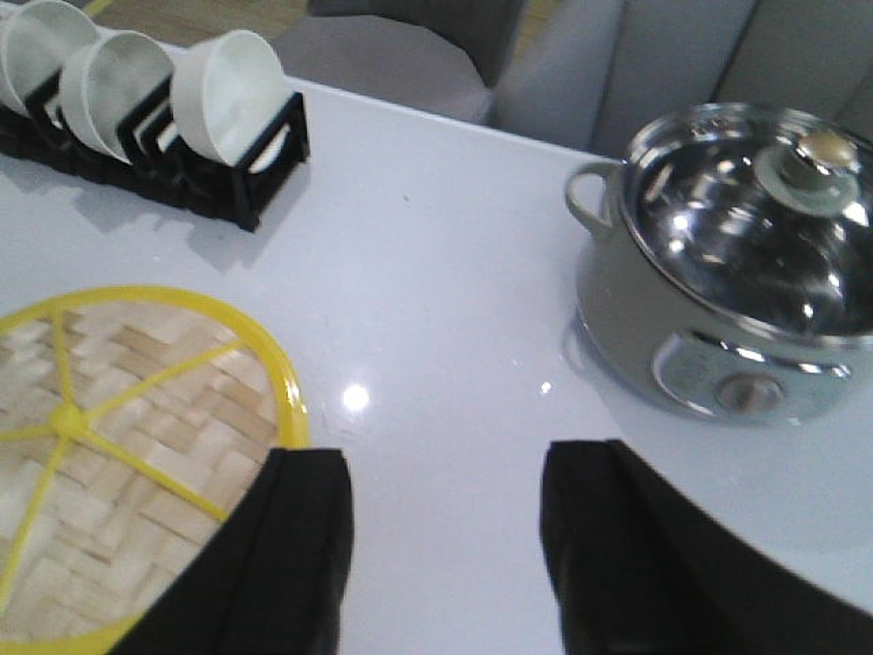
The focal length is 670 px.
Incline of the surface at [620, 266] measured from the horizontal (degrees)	88°
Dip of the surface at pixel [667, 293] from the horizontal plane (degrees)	84°
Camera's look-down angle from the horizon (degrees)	55°
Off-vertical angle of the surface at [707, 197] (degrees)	64°
